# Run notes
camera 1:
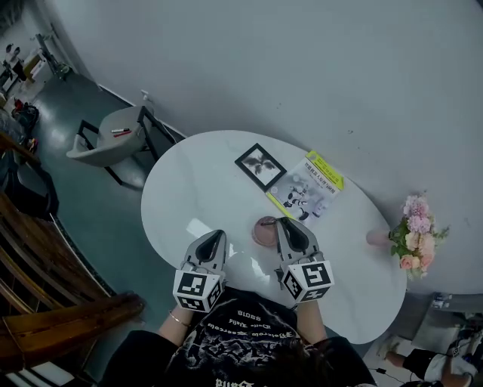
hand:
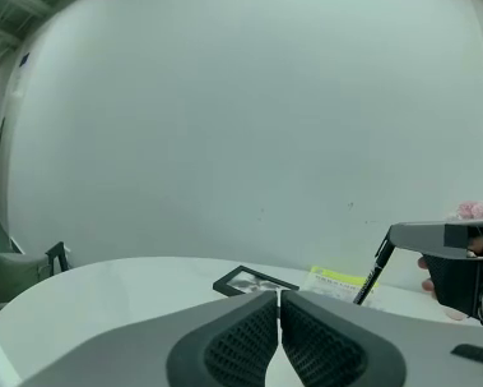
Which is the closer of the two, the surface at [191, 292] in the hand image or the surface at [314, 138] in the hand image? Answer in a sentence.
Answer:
In the depth comparison of the surface at [191, 292] in the hand image and the surface at [314, 138] in the hand image, the closer one is the surface at [191, 292] in the hand image.
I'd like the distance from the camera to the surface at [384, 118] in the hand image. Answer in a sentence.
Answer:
Measured from the camera, the surface at [384, 118] in the hand image is 44.7 cm away.
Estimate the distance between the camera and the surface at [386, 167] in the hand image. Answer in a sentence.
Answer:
The distance between the lens and the surface at [386, 167] in the hand image is 45.0 cm.
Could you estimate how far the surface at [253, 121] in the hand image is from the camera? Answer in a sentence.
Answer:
Measured from the camera, the surface at [253, 121] in the hand image is 56.4 cm away.
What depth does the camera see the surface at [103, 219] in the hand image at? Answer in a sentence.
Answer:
The scene depth at the surface at [103, 219] in the hand image is 76.7 cm.
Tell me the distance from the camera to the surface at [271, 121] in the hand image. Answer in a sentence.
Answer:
The distance between the lens and the surface at [271, 121] in the hand image is 54.8 cm.
